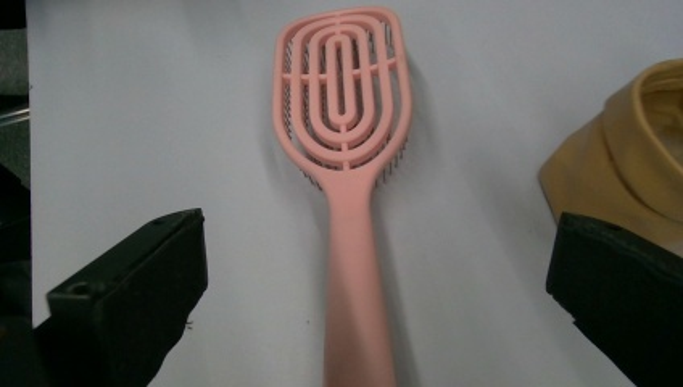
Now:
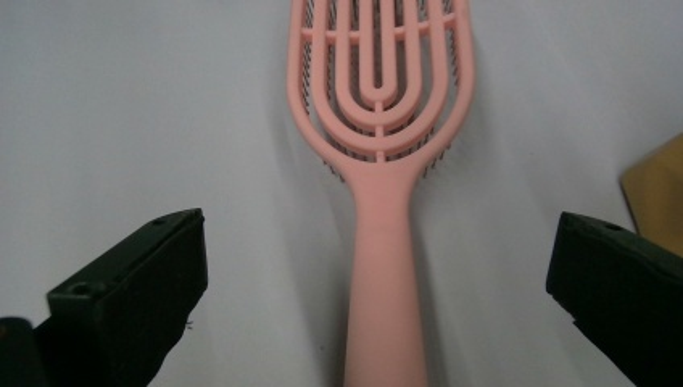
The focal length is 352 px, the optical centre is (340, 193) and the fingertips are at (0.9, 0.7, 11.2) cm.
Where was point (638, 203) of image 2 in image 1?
[551, 192]
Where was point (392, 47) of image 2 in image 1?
[351, 84]
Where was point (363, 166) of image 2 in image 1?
[334, 174]
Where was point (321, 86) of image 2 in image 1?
[299, 116]
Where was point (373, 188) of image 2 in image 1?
[343, 191]
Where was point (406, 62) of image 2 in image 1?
[362, 94]
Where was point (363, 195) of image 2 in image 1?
[335, 198]
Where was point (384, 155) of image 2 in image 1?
[349, 164]
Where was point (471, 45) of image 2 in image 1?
[409, 80]
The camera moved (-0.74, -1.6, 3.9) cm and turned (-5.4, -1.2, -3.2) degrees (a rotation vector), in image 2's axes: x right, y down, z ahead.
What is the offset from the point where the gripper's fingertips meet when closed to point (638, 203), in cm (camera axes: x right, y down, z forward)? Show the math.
Match in image 1: (551, 192)
Lens distortion: small
Corrected for the turn = (551, 192) rotated by (5.4, 1.2, 3.2) degrees = (562, 171)
Shift in x = 562 - 638 = -76 px
Pixels from centre = 562 - 340 = 222 px
Depth = (focal length * move right - pixels from centre * move ahead) / shift = (352 * (-0.74) - 222 * 3.9) / (-76) = (-260.48 - 865.8) / (-76) = -1126.28 / (-76) = 14.8 cm
Right of the camera ≈ 12.7 cm
Down from the camera ≈ 0.5 cm
From the fingertips = (right, down, depth) - fingertips = (12.7, 0.5, 14.8) - (0.9, 0.7, 11.2) = (11.8, -0.2, 3.6) cm
Would closing now pinch that exact spot? no
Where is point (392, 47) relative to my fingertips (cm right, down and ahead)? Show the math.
Match in image 1: (351, 84)
Lens distortion: small
Corrected for the turn = (351, 84) rotated by (5.4, 1.2, 3.2) degrees = (366, 47)
Shift in x = 366 - 392 = -26 px
Pixels from centre = 366 - 340 = 26 px
Depth = (focal length * move right - pixels from centre * move ahead) / shift = (352 * (-0.74) - 26 * 3.9) / (-26) = (-260.48 - 101.4) / (-26) = -361.88 / (-26) = 13.9 cm
Right of the camera = (x - centre x) * depth / focal length = (392 - 340) * 13.9 / 352 = 2.1 cm
Down from the camera = (y - centre y) * depth / focal length = (47 - 193) * 13.9 / 352 = -5.8 cm
From the fingertips = (right, down, depth) - fingertips = (2.1, -5.8, 13.9) - (0.9, 0.7, 11.2) = (1.2, -6.5, 2.7) cm
Would closing now pinch that exact spot? no
